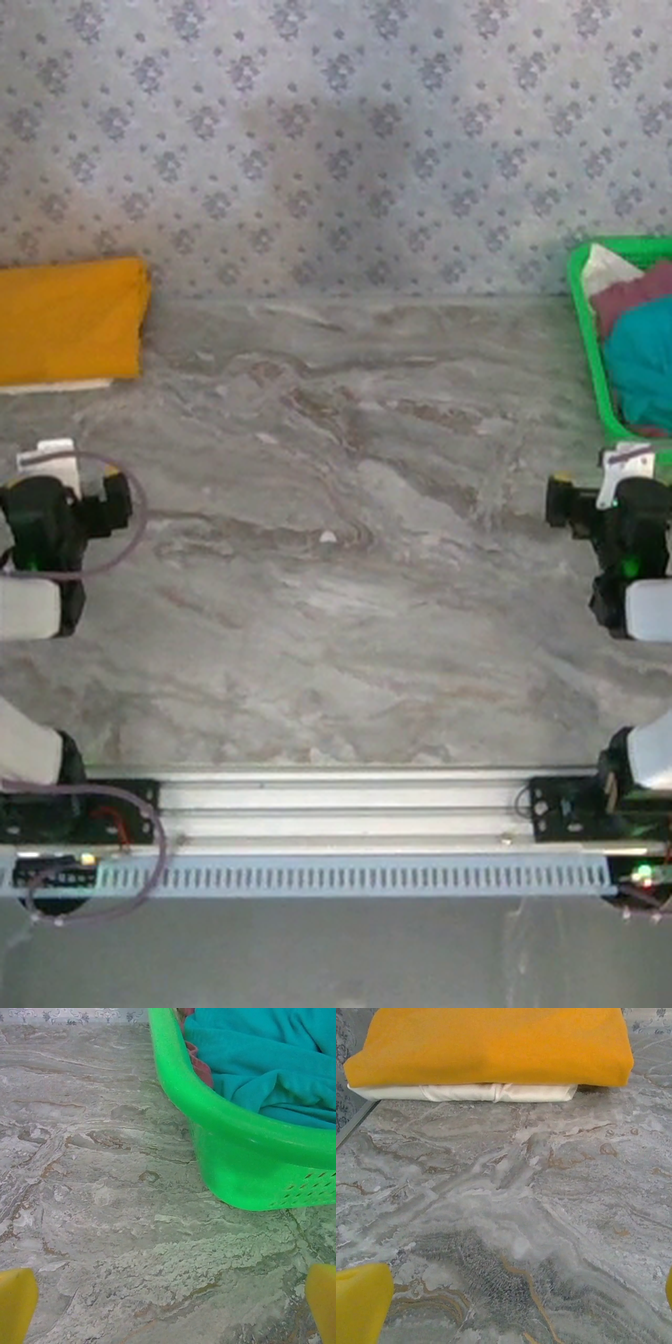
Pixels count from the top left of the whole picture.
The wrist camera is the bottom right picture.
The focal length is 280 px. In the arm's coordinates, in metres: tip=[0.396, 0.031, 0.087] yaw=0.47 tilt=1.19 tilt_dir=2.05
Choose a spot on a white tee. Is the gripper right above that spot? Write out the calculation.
White tee: at (465, 1093)
Where the gripper would land: (534, 1330)
Error right in the image ≈ -0.063 m
Error up in the image ≈ 0.205 m
Image right, in the arm's axes = (cos(yaw), sin(yaw)) = (cos(0.47), sin(0.47)) = (0.892, 0.453)
Image up, in the arm's axes = (-sin(yaw), cos(yaw)) = (-0.453, 0.892)
Move = error right · image right + error up · image up = -0.063 · (0.892, 0.453) + 0.205 · (-0.453, 0.892) = (-0.149, 0.154) m
New position = tip + move = (0.396, 0.031) + (-0.149, 0.154) = (0.247, 0.185) m
Length of the move = √((-0.149)² + 0.154²) = 0.214 m
Lined up (within 0.02 m)? 0.214 ≥ 0.02, so no
